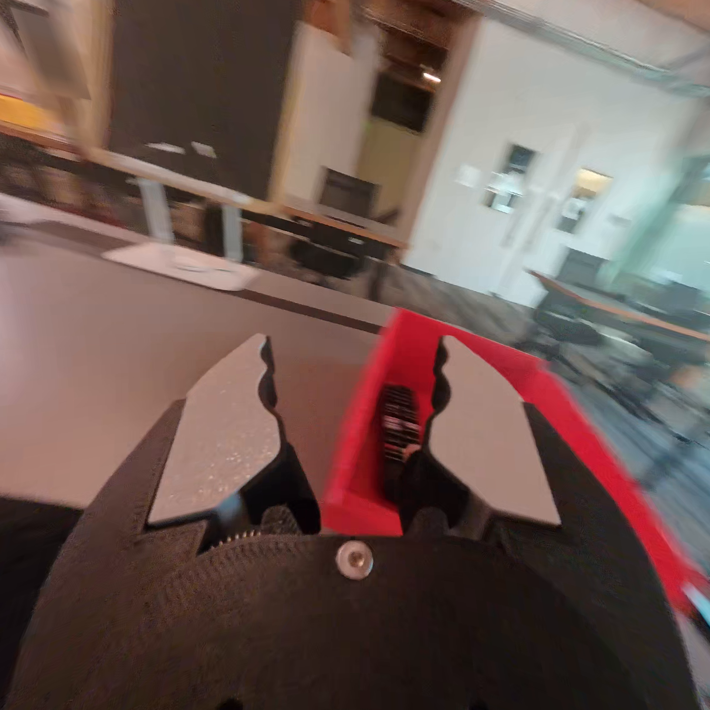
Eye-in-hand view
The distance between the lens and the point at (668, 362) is 240.2 centimeters.
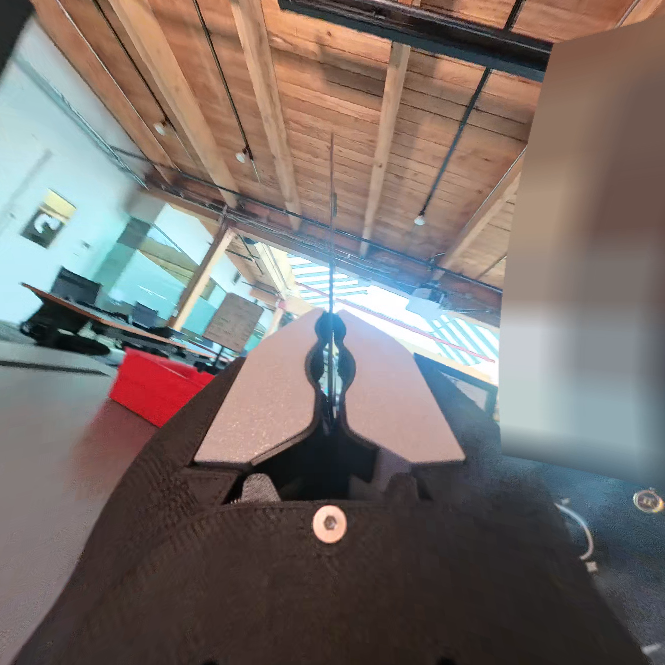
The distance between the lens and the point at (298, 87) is 272.7 centimeters.
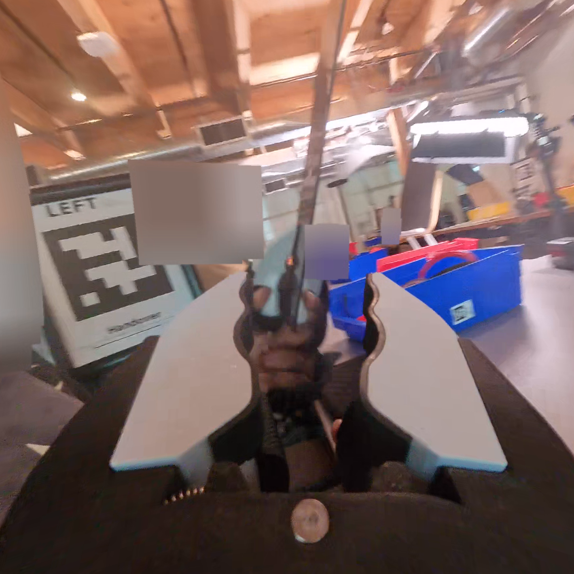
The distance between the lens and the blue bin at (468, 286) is 49.5 centimeters.
